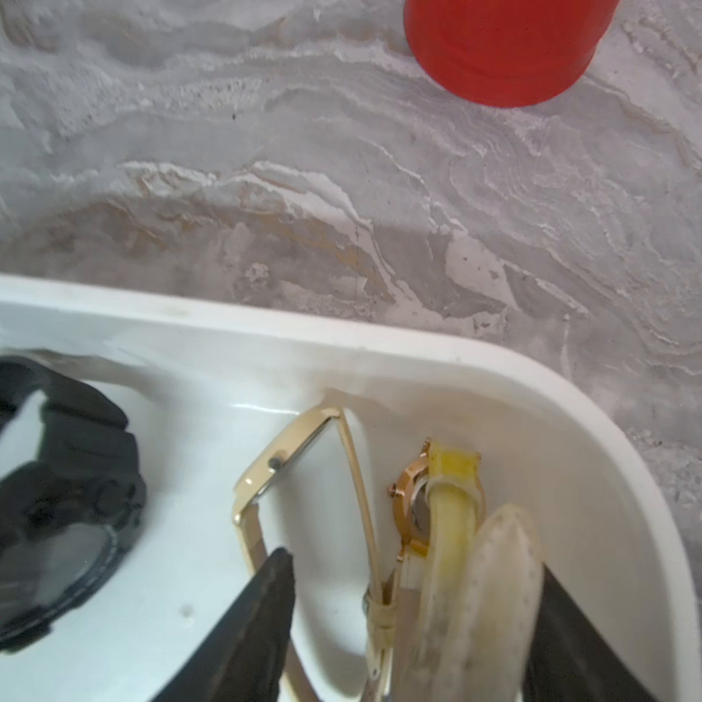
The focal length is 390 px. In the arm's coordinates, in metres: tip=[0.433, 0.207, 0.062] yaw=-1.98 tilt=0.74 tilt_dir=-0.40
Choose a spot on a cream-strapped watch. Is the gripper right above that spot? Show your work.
Cream-strapped watch: at (473, 577)
Spot straight below the gripper: (408, 545)
Gap right in the image ≈ 0.012 m
Gap up in the image ≈ 0.006 m (as if seen from straight overhead; perspective puts the point's pixel below the landing spot)
Image right, in the arm's axes = (cos(yaw), sin(yaw)) = (cos(-1.98), sin(-1.98)) = (-0.398, -0.917)
Image up, in the arm's axes = (-sin(yaw), cos(yaw)) = (0.917, -0.398)
Move = gap right * image right + gap up * image up = 0.012 * (-0.398, -0.917) + 0.006 * (0.917, -0.398) = (0.001, -0.013) m
Goal = tip + move = (0.433, 0.207) + (0.001, -0.013) = (0.434, 0.194) m
Length of the move = sqrt(0.001^2 + (-0.013)^2) = 0.013 m
Lined up (within 0.02 m)? 0.013 < 0.02, so yes
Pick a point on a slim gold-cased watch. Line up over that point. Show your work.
Slim gold-cased watch: at (291, 441)
Spot straight below the gripper: (408, 545)
Gap right in the image ≈ -0.037 m
Gap up in the image ≈ 0.030 m
Image right, in the arm's axes = (cos(yaw), sin(yaw)) = (cos(-1.98), sin(-1.98)) = (-0.398, -0.917)
Image up, in the arm's axes = (-sin(yaw), cos(yaw)) = (0.917, -0.398)
Move = gap right * image right + gap up * image up = -0.037 * (-0.398, -0.917) + 0.030 * (0.917, -0.398) = (0.042, 0.022) m
Goal = tip + move = (0.433, 0.207) + (0.042, 0.022) = (0.475, 0.229) m
Length of the move = sqrt(0.042^2 + 0.022^2) = 0.047 m
Lined up before the move (within 0.02 m)? 0.047 >= 0.02, so no
